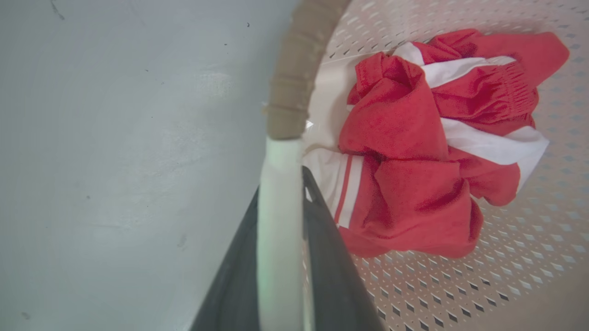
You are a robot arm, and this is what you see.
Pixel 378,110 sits 17.6 cm from the camera.
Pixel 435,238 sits 17.1 cm from the camera.
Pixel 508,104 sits 16.9 cm from the camera.
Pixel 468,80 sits 18.0 cm from the camera.
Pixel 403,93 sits 18.1 cm from the camera.
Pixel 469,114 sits 18.3 cm from the camera.
